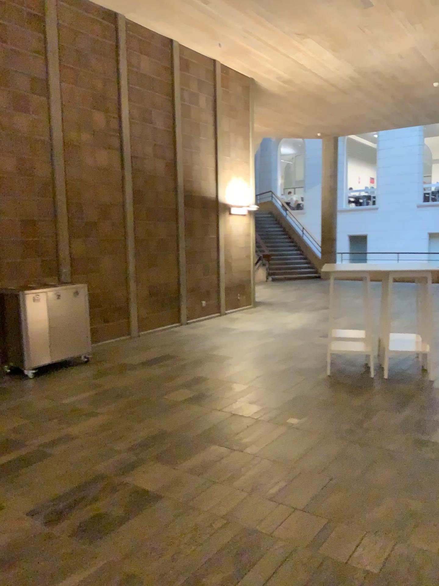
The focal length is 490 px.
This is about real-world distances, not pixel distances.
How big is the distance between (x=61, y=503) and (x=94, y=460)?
55 centimetres

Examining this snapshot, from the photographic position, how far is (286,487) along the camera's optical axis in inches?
119

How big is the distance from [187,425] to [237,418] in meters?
0.44

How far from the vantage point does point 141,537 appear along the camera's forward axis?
2.55 m

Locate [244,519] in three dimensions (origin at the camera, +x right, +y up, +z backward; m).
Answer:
(0.13, -1.26, -2.70)

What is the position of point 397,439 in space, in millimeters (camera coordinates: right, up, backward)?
(1327, -1108, -3662)

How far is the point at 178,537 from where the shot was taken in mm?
2545

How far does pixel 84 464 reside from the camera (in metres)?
3.38

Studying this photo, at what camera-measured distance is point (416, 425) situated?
3.91m

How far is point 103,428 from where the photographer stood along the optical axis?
401cm

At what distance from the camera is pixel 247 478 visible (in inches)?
124

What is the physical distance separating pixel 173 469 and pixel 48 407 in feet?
5.76

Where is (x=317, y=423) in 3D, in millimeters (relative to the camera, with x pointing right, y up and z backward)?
(797, -1080, -4004)

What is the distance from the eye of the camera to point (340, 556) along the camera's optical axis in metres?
2.38

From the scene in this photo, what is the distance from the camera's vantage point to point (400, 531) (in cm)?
256
